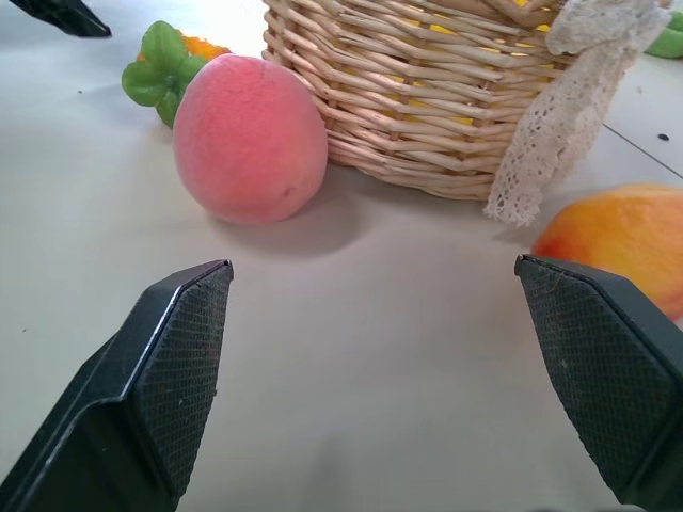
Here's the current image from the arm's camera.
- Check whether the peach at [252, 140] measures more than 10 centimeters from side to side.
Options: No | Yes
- No
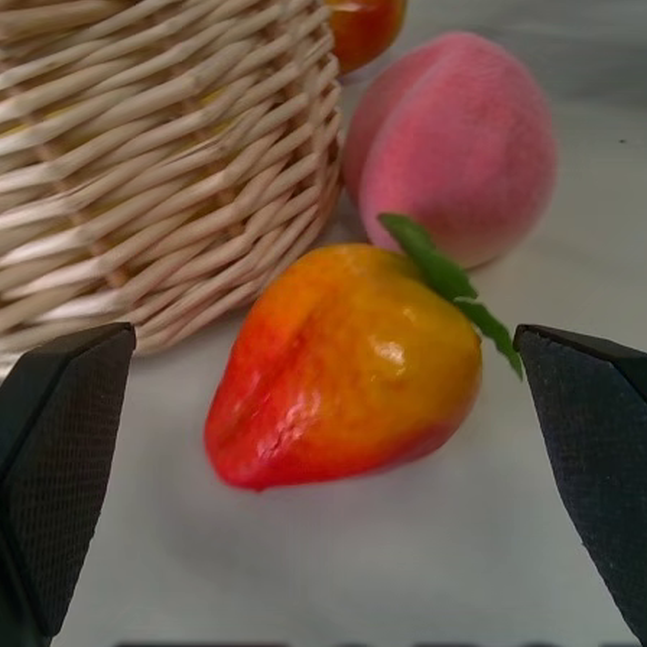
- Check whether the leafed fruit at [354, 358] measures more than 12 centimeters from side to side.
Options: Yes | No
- No
